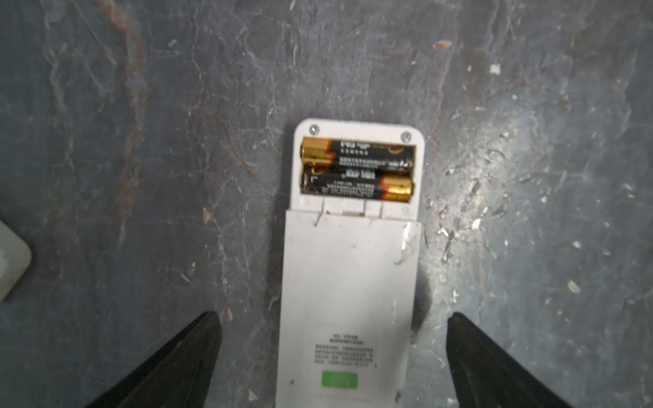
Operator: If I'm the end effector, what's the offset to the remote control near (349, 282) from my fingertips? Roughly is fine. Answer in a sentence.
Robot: Move 9 mm to the right, 17 mm up and 7 mm forward.
